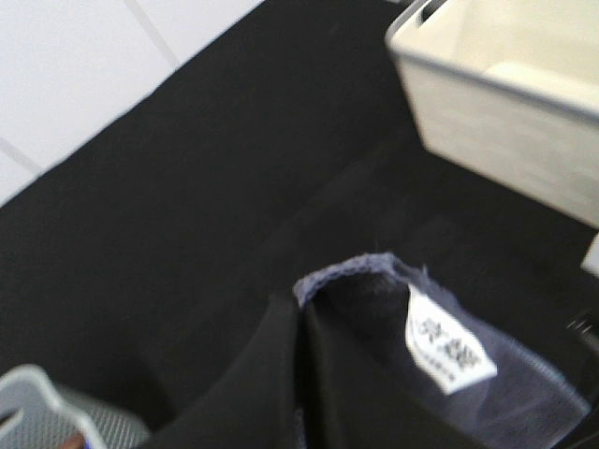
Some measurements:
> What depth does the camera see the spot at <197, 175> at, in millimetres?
855 millimetres.
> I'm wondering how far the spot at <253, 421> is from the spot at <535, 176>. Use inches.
23.0 inches.
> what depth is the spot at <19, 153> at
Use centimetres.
93.2 centimetres.
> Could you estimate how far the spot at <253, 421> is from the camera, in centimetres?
6.5 centimetres.
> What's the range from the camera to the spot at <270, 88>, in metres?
0.929 metres.
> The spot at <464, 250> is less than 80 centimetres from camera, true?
Yes.
